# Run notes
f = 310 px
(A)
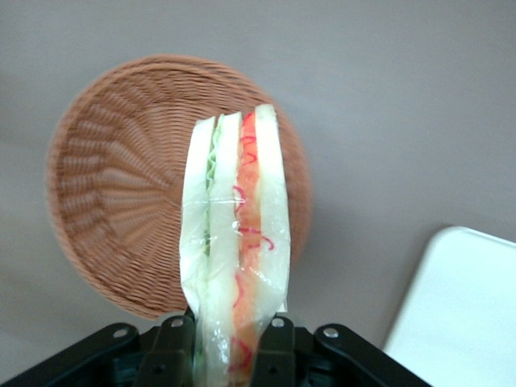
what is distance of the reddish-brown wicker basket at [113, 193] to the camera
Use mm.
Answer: 386 millimeters
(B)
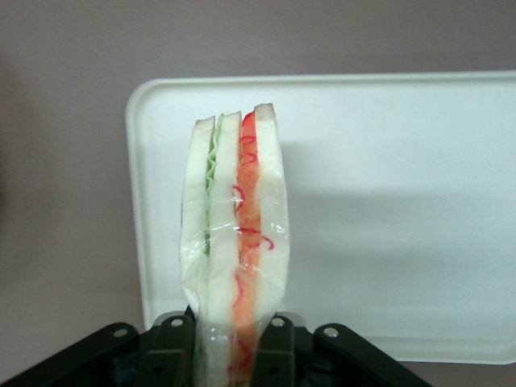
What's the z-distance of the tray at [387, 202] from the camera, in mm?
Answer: 284 millimeters
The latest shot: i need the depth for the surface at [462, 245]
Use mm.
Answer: 288 millimeters
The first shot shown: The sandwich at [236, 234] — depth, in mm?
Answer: 131 millimeters
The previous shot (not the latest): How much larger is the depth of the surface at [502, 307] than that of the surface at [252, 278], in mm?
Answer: 252 millimeters
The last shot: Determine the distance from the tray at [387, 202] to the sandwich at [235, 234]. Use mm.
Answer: 198 millimeters
